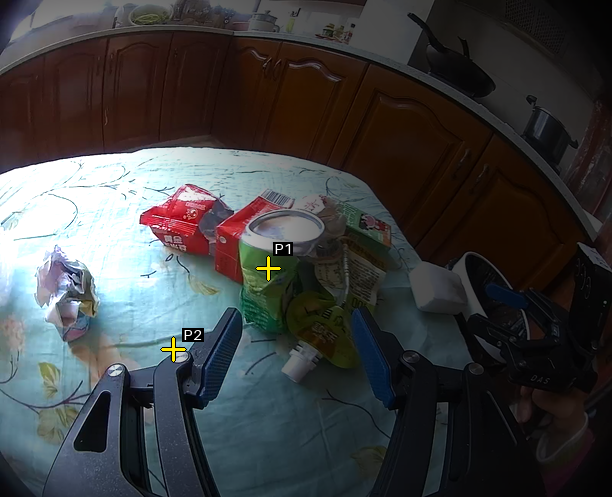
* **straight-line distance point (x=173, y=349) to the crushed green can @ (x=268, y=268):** 8.9 centimeters
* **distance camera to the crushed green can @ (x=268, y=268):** 12.0 centimeters
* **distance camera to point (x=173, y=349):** 13.3 centimeters
